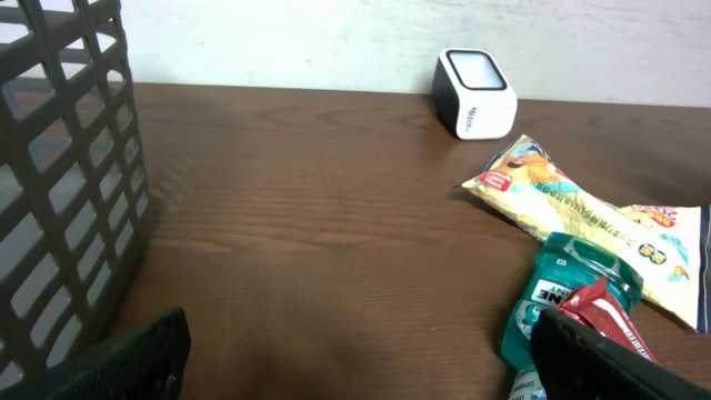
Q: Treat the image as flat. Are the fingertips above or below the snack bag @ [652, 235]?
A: below
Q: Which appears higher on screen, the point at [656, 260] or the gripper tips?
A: the point at [656, 260]
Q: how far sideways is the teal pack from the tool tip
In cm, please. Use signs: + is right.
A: 16.8
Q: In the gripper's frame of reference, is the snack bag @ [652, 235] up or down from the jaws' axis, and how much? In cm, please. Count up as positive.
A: -8.5
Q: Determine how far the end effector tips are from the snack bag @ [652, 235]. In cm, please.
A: 32.0
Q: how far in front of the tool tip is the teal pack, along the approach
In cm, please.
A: 15.8
